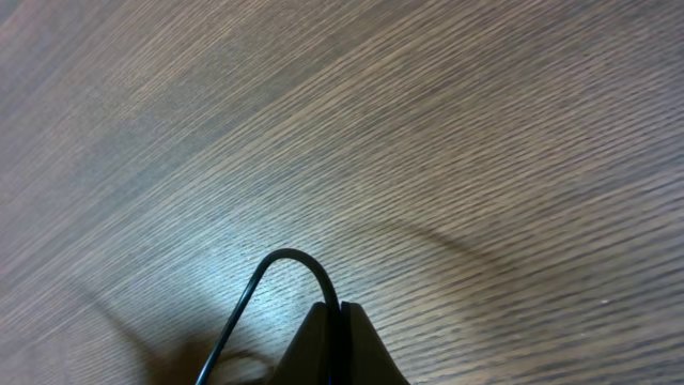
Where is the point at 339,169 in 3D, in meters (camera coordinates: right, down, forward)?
(0.000, -0.010, 0.156)

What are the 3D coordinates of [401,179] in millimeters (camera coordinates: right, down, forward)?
(26, -5, 144)

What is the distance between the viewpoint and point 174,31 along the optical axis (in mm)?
213

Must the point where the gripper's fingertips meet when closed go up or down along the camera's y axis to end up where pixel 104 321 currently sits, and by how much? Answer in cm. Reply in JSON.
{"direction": "down", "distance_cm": 4.3}

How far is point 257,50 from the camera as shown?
18.4 centimetres

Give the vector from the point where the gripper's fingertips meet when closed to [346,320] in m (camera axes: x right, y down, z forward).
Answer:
(0.002, -0.004, -0.013)

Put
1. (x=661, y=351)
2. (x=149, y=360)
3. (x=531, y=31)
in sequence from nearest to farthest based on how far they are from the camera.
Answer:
(x=661, y=351)
(x=531, y=31)
(x=149, y=360)

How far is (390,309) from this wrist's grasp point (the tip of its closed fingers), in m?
0.050

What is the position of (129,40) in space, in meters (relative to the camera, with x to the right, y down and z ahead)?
(-0.140, -0.101, 0.230)

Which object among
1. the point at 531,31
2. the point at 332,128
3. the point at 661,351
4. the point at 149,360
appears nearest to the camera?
the point at 661,351

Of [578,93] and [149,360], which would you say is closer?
[578,93]

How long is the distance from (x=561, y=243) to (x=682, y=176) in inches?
1.57

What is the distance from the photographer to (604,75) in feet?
0.393

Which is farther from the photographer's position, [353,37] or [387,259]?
[353,37]

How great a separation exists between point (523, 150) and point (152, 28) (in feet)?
0.754

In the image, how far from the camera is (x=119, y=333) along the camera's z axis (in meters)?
0.198

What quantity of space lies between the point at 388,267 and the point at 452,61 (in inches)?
3.49

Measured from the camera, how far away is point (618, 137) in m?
0.116

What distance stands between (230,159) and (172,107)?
58 millimetres

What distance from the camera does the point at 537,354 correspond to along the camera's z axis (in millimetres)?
117

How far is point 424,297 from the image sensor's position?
134mm

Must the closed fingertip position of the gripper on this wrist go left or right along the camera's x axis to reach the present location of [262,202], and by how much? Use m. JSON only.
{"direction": "left", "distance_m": 0.037}

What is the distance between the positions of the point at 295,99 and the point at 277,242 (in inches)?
2.74

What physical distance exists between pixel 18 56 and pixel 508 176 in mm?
381

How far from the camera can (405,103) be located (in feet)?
0.484

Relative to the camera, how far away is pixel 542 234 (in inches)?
4.77

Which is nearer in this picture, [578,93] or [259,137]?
[578,93]
